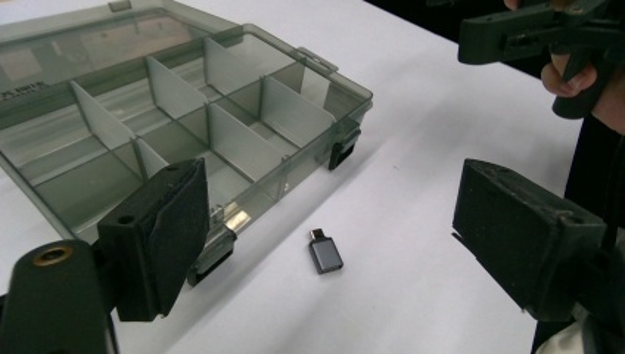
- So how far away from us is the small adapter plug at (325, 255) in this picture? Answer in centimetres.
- The small adapter plug at (325, 255) sits 18.1 cm from the camera.
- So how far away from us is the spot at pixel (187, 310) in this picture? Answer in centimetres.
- The spot at pixel (187, 310) sits 15.6 cm from the camera.
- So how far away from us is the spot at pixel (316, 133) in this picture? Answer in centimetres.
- The spot at pixel (316, 133) sits 22.2 cm from the camera.
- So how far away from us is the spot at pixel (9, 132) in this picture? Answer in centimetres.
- The spot at pixel (9, 132) sits 19.3 cm from the camera.
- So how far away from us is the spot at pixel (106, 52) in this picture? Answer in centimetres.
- The spot at pixel (106, 52) sits 27.4 cm from the camera.
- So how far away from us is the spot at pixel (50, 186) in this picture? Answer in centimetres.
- The spot at pixel (50, 186) sits 14.3 cm from the camera.
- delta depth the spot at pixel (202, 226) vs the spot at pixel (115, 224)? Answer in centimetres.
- Seen from the camera, the spot at pixel (202, 226) lies further off than the spot at pixel (115, 224) by about 3.1 cm.
